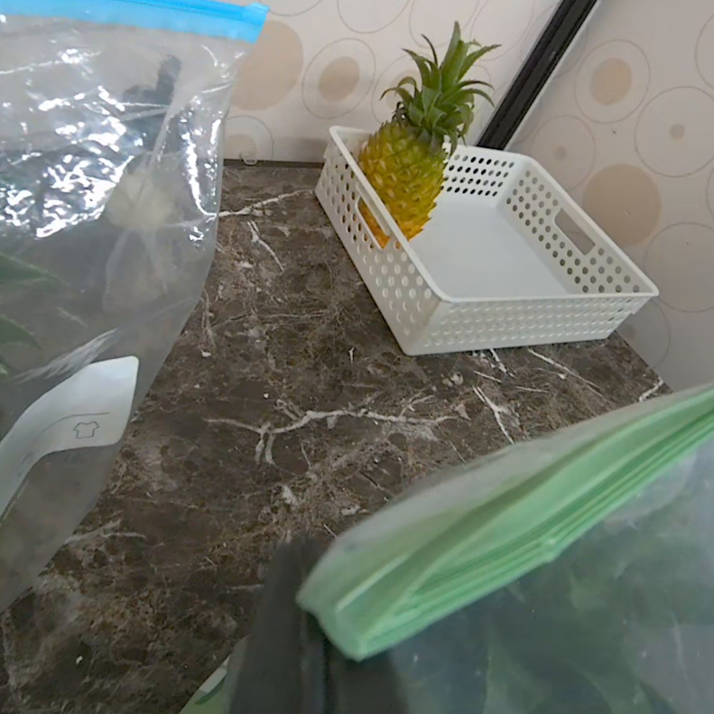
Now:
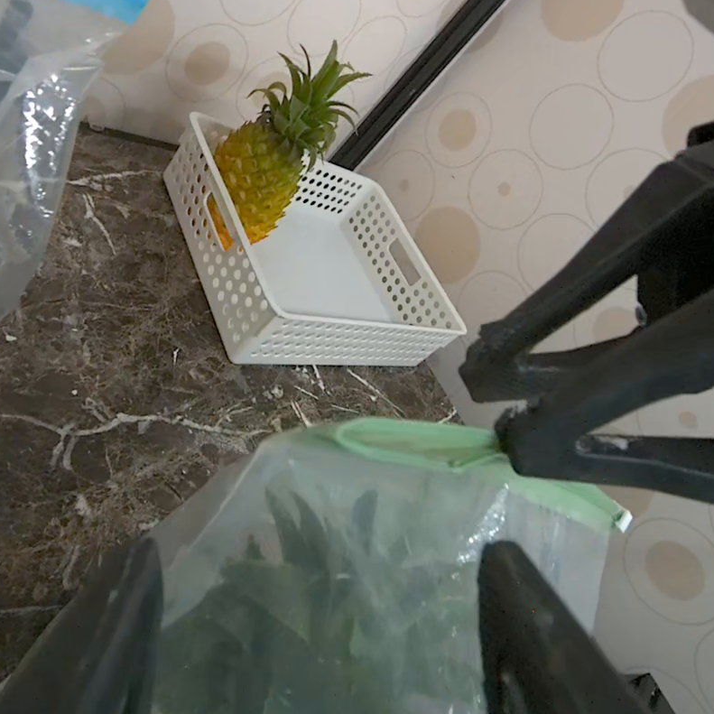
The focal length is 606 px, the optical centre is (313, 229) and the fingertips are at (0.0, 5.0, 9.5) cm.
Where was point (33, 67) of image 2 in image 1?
[180, 95]
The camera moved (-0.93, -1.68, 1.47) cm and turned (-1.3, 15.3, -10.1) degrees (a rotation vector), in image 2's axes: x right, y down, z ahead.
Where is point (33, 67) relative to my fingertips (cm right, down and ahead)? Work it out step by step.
In image 1: (180, 95)
Lens distortion: small
Corrected for the turn = (180, 95) rotated by (1.3, -15.3, 10.1) degrees = (26, 28)
Parallax in y = 28 − 67 = -39 px
Pixels from centre = 28 − 229 = -201 px
Depth = (focal length × move down − pixels from centre × move ahead) ÷ parallax = (606 × (-1.68) − (-201) × 1.47) ÷ (-39) = (-1018.08 − (-295.47)) ÷ (-39) = -722.61 ÷ (-39) = 18.5 cm
Right of the camera ≈ -8.6 cm
Down from the camera ≈ -4.7 cm
From the fingertips = (right, down, depth) − fingertips = (-8.6, -4.7, 18.5) − (0.0, 5.0, 9.5) = (-8.6, -9.7, 9.0) cm
Between the fingers? no
